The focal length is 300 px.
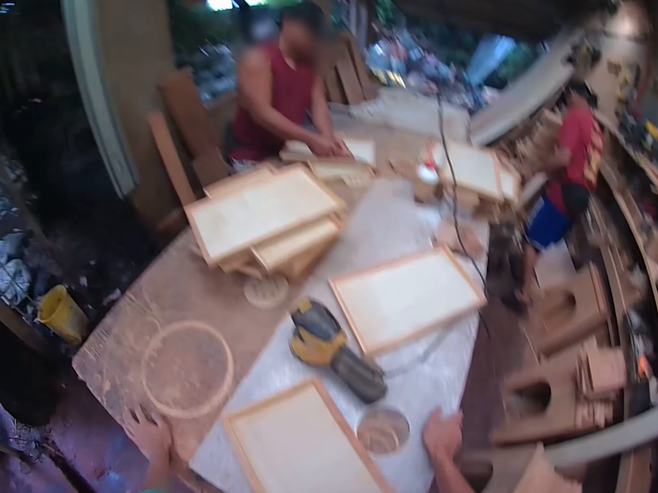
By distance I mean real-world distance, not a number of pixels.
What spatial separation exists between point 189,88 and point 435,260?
1712 mm

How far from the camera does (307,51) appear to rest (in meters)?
1.110

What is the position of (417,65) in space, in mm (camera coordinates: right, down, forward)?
(2243, -4598, 6227)

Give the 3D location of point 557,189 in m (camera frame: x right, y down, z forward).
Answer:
(1.294, -0.333, 1.278)

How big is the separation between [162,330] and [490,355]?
1.594 meters

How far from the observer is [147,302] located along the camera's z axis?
733 mm

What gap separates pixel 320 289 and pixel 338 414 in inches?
13.23

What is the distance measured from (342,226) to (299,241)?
0.555ft

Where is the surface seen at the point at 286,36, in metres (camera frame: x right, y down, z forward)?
(-0.180, -0.914, 1.036)

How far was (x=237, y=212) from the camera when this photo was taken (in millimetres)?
746

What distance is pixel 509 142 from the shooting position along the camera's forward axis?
249.6 cm

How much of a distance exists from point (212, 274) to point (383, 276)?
1.619 ft

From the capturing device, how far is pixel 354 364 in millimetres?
553

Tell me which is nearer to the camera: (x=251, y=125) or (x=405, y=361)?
(x=405, y=361)

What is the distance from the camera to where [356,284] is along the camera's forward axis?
78.9 centimetres

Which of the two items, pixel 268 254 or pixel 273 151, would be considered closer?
pixel 268 254

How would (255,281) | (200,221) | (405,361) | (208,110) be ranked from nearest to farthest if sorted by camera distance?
1. (405,361)
2. (200,221)
3. (255,281)
4. (208,110)

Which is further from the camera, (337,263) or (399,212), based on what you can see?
(399,212)

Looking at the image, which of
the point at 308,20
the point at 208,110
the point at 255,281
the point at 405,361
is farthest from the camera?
the point at 208,110

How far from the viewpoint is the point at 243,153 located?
4.165 ft

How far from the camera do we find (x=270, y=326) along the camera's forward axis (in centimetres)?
71.9

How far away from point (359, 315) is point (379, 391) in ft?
0.707

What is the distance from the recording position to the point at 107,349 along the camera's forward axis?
61.5 cm
